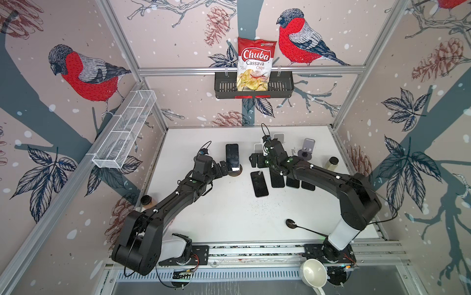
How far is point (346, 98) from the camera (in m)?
1.094
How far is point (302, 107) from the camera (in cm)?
117.4
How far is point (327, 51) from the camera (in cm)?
90.8
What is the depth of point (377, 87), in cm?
101.0
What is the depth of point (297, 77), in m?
1.013
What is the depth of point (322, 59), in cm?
93.7
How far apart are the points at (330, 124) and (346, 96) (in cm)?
23.9
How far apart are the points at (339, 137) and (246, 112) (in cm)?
66.8
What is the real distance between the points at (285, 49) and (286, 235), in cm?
89.7
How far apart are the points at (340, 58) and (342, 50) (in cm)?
4.0
